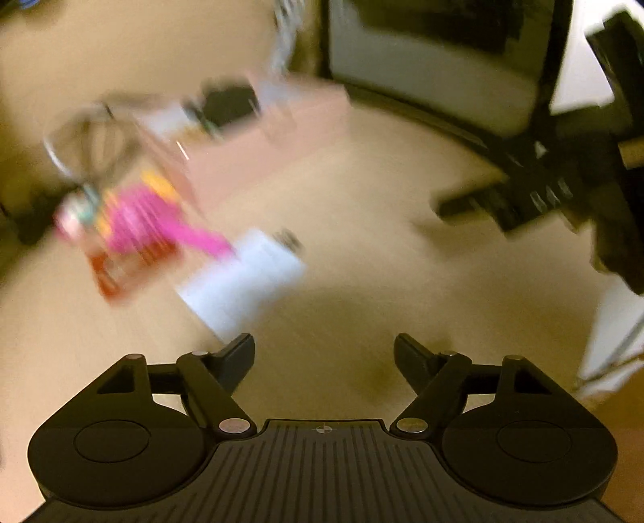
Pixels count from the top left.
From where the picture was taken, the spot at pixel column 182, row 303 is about 188 mm away.
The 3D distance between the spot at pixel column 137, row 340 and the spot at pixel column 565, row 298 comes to 315 mm.
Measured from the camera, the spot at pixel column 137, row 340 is 170 mm away.
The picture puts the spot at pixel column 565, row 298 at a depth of 177 mm.
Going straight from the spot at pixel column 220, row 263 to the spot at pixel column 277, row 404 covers 111 mm.
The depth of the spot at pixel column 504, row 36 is 214 mm.
